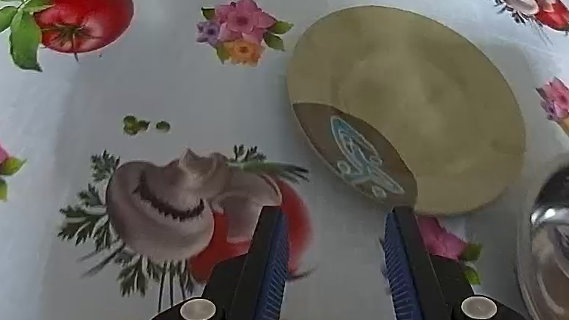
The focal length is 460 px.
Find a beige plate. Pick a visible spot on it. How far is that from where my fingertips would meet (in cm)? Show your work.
Where the fingertips would meet: pixel (331, 224), depth ≈ 13.1 cm
Beige plate: pixel (396, 99), depth ≈ 27.5 cm
Forward = object depth - fingertip depth = 27.5 - 13.1 = 14.4 cm
Right of the fingertips ≈ 3.8 cm
Down from the fingertips ≈ -3.7 cm
Straight-line distance = sqrt(forward^2 + right^2 + down^2) = sqrt(14.4^2 + 3.8^2 + (-3.7)^2) = 15.3 cm
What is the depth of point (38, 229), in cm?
18.1
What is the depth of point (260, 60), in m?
0.273
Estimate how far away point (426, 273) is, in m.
0.090
